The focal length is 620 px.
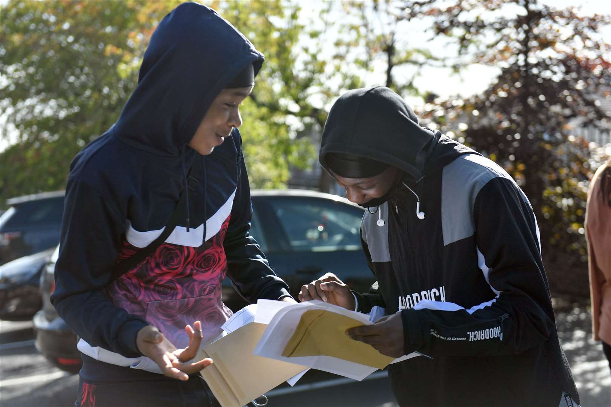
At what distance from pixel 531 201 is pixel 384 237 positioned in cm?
598

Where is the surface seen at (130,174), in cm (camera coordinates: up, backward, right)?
(8, -174, -49)

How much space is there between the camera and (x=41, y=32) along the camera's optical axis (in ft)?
67.3

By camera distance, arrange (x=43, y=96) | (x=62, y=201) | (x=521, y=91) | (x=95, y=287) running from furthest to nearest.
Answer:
(x=43, y=96) > (x=62, y=201) > (x=521, y=91) > (x=95, y=287)

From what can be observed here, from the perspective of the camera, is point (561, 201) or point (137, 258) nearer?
point (137, 258)

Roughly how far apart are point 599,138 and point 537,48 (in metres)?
2.17

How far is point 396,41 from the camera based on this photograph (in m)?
10.4

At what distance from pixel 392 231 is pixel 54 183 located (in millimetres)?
21076

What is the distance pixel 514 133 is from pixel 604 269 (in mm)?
4282

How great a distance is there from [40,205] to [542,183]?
6757mm

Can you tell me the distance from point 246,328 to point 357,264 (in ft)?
10.8

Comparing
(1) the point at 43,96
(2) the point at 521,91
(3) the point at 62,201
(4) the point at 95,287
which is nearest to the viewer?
(4) the point at 95,287

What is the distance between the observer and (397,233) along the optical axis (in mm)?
1974

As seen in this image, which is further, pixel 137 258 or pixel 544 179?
pixel 544 179

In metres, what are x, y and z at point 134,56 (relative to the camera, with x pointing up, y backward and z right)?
(3.32, -14.07, -3.87)

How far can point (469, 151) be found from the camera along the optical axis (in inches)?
74.3

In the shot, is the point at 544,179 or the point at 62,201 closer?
the point at 544,179

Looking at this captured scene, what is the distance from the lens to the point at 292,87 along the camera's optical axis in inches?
468

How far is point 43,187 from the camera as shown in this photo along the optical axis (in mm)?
21625

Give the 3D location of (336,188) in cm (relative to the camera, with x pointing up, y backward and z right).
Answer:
(65, -2705, 137)

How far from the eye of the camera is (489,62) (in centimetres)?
764

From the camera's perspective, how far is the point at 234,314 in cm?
182

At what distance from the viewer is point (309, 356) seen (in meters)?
1.68
